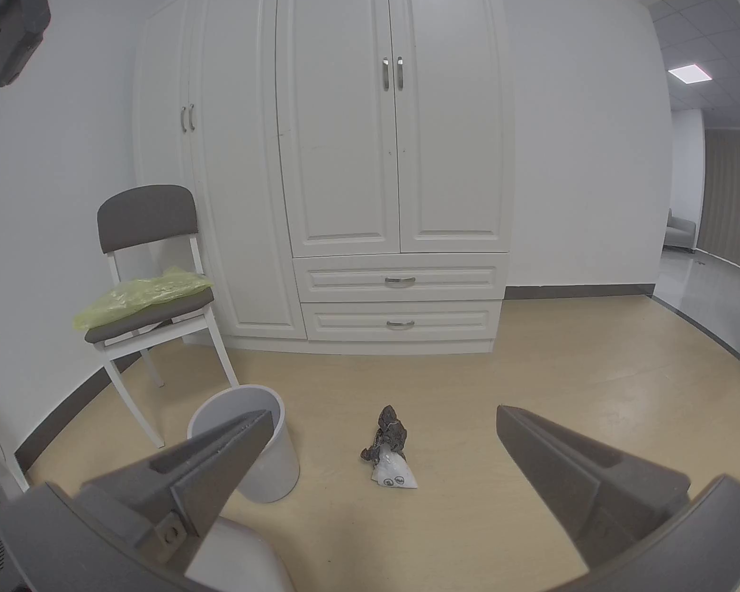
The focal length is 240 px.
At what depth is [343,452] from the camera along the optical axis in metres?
0.632

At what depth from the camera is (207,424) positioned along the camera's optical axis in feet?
1.606

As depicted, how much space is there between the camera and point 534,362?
888 millimetres

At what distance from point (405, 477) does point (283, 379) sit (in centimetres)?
61.2

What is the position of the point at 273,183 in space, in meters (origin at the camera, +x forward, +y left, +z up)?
(0.789, 0.341, 0.392)

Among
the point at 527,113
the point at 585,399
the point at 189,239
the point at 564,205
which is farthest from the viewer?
the point at 564,205

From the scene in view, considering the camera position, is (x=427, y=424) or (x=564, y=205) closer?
(x=427, y=424)

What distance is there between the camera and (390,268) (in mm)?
869

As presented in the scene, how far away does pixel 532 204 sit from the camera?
1208 millimetres

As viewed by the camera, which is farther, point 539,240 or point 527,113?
point 539,240

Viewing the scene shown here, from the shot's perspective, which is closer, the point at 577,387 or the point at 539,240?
the point at 577,387

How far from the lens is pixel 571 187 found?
1116 mm

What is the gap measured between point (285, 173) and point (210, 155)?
33.7cm

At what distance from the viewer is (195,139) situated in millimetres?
735

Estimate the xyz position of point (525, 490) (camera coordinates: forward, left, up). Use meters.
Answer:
(0.450, -0.384, -0.492)

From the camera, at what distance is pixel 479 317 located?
0.912 metres

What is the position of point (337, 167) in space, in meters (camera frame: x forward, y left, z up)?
(0.750, 0.108, 0.420)

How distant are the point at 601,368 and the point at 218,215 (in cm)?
170.0

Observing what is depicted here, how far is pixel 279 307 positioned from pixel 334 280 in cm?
27.6

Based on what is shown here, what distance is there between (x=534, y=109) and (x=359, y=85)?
1.075m

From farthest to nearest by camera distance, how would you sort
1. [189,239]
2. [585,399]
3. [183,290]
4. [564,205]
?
[564,205] → [189,239] → [585,399] → [183,290]

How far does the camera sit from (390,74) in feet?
1.978

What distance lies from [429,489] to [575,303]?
4.930 ft
